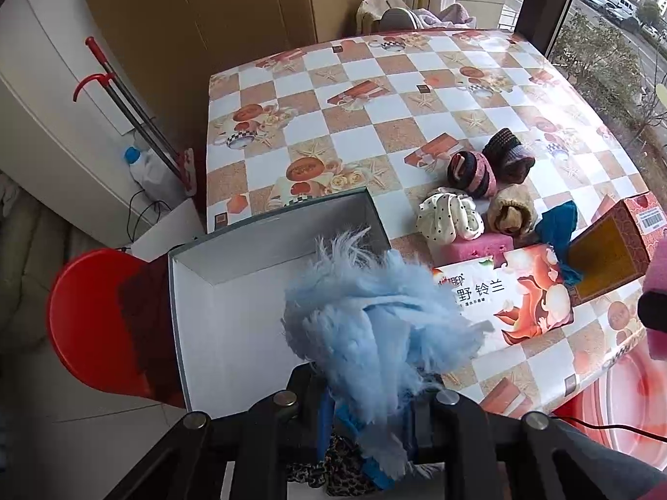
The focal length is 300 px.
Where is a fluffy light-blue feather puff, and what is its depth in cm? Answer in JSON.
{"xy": [376, 318], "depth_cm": 8.6}
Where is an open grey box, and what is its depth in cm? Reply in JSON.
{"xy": [225, 303], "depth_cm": 32.6}
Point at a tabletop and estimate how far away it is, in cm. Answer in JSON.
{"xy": [371, 95], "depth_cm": 44.2}
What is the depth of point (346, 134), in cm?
41.1
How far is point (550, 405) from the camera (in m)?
0.277
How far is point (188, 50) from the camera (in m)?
0.556
